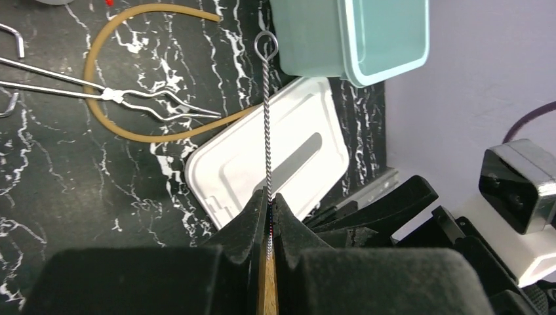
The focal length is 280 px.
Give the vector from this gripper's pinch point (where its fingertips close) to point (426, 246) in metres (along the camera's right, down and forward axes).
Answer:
(0.115, 0.046, 0.057)

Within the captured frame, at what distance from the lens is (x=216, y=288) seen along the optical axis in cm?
3.4

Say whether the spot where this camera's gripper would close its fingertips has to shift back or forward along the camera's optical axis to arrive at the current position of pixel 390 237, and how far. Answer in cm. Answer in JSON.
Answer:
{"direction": "forward", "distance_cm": 6.0}

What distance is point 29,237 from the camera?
26.1cm

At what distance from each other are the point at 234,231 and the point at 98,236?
28.0 centimetres

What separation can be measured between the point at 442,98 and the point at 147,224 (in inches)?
23.94

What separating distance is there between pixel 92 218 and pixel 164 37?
0.694ft

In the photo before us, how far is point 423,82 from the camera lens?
2.012ft

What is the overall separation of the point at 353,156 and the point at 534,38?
357mm

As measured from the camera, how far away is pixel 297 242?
7.8 centimetres

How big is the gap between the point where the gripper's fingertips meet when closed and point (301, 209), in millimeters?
345

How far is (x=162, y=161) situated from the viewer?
1.095ft

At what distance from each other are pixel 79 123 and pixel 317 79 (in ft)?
1.098

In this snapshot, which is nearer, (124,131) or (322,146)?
(124,131)

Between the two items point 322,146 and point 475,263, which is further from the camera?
point 322,146

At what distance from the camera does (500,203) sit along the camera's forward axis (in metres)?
0.170

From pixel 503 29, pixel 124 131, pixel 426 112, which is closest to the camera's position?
pixel 124 131

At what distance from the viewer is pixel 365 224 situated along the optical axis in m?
0.203

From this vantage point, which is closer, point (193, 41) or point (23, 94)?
point (23, 94)

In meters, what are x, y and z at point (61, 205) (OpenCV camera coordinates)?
(-0.207, 0.044, 0.273)

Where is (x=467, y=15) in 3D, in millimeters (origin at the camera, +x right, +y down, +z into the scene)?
(366, -272, 526)

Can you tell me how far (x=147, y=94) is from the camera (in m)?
0.304

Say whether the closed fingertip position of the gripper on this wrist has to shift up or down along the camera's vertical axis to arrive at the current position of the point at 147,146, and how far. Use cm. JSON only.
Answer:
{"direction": "up", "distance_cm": 3.3}

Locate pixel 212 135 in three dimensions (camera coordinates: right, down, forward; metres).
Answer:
(-0.079, -0.033, 0.373)

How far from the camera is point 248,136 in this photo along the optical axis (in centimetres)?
39.0

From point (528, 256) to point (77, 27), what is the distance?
1.265 ft

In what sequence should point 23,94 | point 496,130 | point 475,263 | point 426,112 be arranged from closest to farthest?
point 475,263 → point 23,94 → point 496,130 → point 426,112
